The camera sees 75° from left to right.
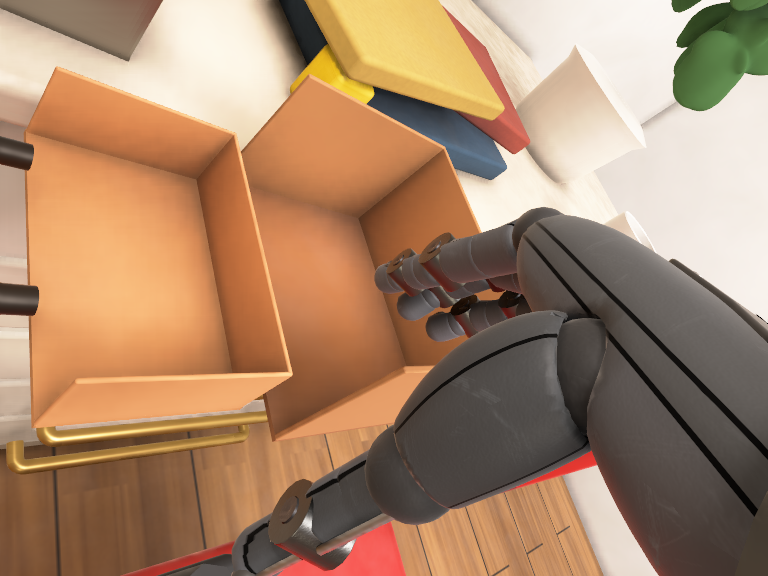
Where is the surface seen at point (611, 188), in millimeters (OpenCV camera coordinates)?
(919, -402, 2038)

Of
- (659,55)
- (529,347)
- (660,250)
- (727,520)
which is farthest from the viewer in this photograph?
(660,250)

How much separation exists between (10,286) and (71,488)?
867mm

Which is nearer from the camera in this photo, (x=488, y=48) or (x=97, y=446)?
(x=97, y=446)

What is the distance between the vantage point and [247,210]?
9.36 inches

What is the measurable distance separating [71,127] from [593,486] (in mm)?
2164

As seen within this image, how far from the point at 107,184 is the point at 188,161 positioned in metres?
0.042

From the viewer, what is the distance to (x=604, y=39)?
1.495m

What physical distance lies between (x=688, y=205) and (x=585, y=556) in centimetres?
135.6

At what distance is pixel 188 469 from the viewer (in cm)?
99.8

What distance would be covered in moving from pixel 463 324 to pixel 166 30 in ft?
0.969

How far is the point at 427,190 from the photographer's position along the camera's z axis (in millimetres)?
345

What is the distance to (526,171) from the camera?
0.824 m

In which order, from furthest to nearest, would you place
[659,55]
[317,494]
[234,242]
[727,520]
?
[659,55] > [234,242] > [317,494] > [727,520]

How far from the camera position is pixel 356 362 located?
308mm

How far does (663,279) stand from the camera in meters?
0.079

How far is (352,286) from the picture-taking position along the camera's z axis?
0.341 m

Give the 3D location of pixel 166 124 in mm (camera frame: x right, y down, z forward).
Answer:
(-101, -76, 235)

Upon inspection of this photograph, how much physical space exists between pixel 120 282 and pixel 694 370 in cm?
21.4

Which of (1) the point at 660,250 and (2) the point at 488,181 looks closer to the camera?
(2) the point at 488,181

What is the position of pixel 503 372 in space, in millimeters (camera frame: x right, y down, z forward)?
(19, 13, 79)

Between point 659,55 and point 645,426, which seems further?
point 659,55

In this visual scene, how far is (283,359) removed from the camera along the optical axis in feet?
0.684
